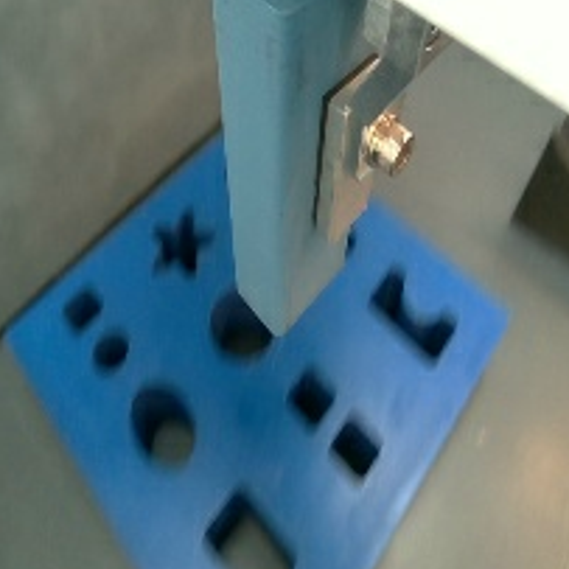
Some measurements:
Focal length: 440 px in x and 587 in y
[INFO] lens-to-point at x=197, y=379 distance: 10.3 inches
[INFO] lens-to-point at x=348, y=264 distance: 11.6 inches
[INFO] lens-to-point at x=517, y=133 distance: 16.7 inches
